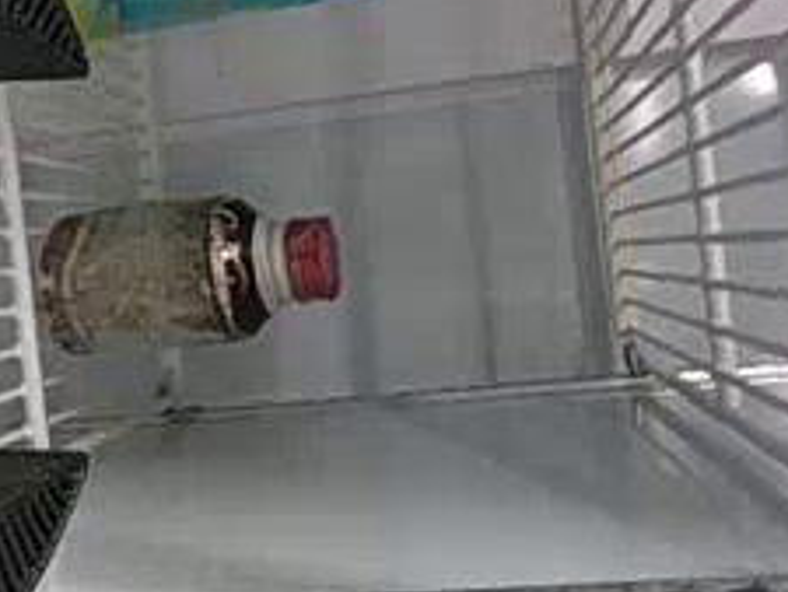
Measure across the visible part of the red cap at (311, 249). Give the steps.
Actual size ≈ 3.5 cm
Edges: (308, 219), (318, 299)
Apparent size = √((318 − 308)² + (299 − 219)²) = 81 px
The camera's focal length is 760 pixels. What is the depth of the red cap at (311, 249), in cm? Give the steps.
Depth = focal length × actual size / apparent size = 760 × 3.5 / 81 = 32.8 cm
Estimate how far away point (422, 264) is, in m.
0.487
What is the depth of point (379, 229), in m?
0.490
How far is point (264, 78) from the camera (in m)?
0.488
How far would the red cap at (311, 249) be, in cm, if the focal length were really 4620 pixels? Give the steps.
Depth = focal length × actual size / apparent size = 4620 × 3.5 / 81 = 199.6 cm
